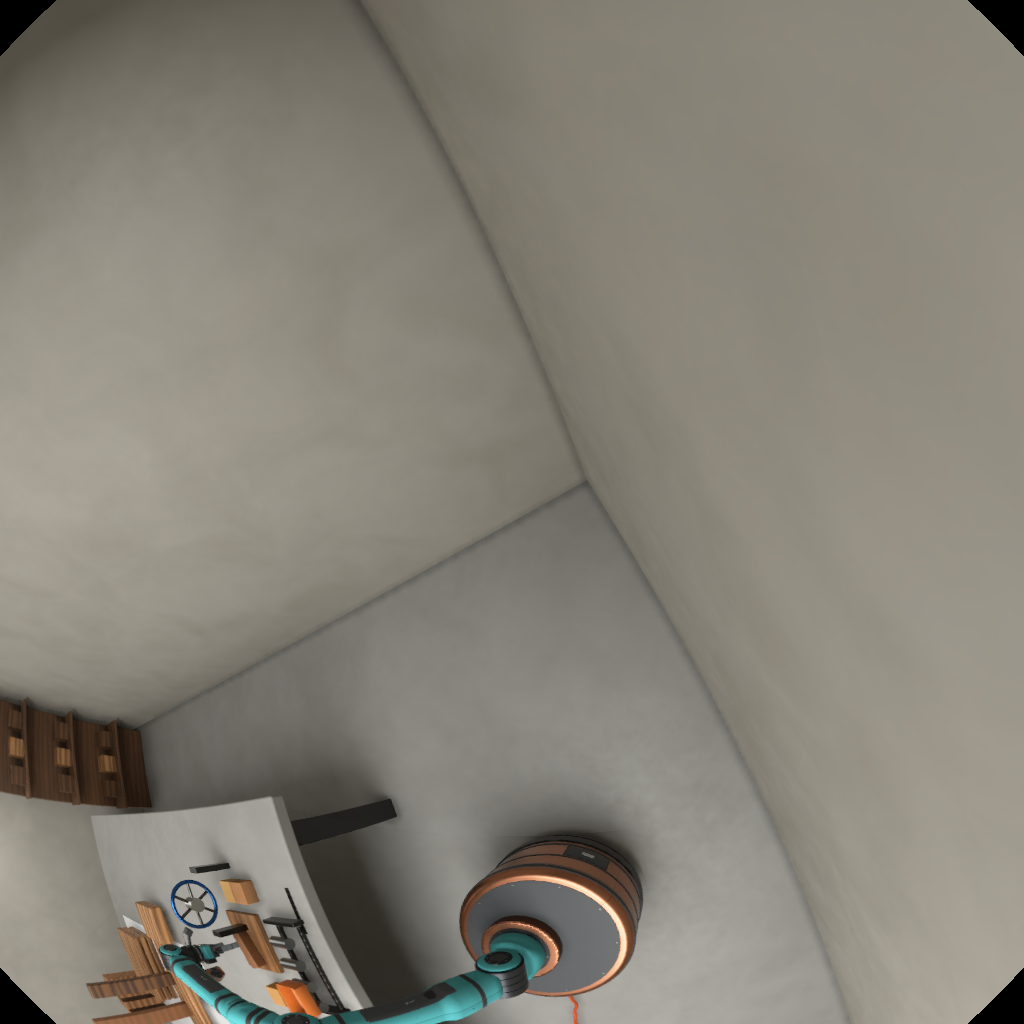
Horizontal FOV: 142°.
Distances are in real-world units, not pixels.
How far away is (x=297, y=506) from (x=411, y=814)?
145.6cm

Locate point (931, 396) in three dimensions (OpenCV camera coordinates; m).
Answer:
(0.197, -0.054, 0.117)

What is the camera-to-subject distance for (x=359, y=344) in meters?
0.956

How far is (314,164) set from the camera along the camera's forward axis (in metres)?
0.552

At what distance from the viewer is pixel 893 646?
21.3 centimetres

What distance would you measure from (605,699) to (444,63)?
1.858 meters

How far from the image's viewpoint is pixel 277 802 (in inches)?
37.49

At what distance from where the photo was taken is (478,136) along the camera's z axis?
43.6cm

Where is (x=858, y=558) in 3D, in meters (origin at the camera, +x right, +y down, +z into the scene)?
(0.261, 0.035, 0.233)

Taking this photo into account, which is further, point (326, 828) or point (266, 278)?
point (326, 828)

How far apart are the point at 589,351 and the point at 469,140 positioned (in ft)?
1.418

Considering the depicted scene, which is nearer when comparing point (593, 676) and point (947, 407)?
point (947, 407)

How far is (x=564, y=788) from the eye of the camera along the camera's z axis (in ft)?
4.556

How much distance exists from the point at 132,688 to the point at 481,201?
3.390m

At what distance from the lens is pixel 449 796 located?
4.940 feet

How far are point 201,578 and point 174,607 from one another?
314 mm

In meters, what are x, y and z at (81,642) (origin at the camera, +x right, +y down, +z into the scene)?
(-2.314, 0.701, 1.265)

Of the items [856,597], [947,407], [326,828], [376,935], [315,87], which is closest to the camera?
[947,407]

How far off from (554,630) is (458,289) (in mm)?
1339

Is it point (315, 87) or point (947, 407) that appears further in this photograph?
point (315, 87)

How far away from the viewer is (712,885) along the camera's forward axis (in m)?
1.002

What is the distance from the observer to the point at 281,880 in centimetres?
80.1

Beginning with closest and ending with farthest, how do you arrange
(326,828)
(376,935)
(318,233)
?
(318,233), (326,828), (376,935)
